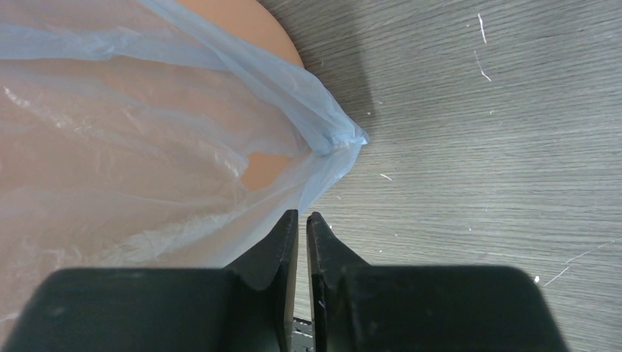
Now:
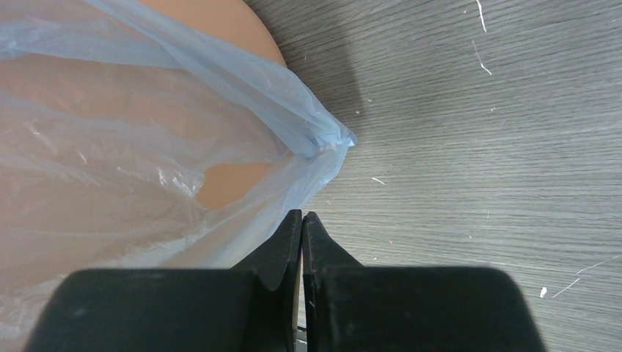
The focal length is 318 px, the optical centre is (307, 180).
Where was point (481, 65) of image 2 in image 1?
[481, 72]
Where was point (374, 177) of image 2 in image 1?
[382, 173]
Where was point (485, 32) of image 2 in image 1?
[485, 44]
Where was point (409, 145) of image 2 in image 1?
[415, 144]
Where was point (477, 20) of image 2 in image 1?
[479, 33]
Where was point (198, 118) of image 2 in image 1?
[236, 110]
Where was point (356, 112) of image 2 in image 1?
[368, 113]
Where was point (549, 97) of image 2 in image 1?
[541, 101]
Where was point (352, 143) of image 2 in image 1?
[365, 141]
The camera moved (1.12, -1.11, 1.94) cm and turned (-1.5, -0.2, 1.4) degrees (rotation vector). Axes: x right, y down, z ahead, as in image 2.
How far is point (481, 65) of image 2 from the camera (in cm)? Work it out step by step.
Match in image 1: (481, 72)
Lens distortion: small
With the camera's turn undone = (481, 72) rotated by (1.5, 0.2, -1.4) degrees = (481, 58)
Disparity in y = 58 − 65 = -7 px, too small to triangulate
Depth by eye ≈ 16.6 cm
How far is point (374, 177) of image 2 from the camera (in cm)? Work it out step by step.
Match in image 1: (382, 173)
Lens distortion: small
With the camera's turn undone = (382, 173) rotated by (1.5, 0.2, -1.4) degrees = (383, 163)
Disparity in y = 163 − 177 = -14 px
Pixels from centre = 163 − 180 = -17 px
Depth = (focal length × move down − pixels from centre × move ahead) / disparity = (318 × (-1.11) − (-17) × 1.94) / (-14) = (-352.98 − (-32.98)) / (-14) = -320 / (-14) = 22.9 cm
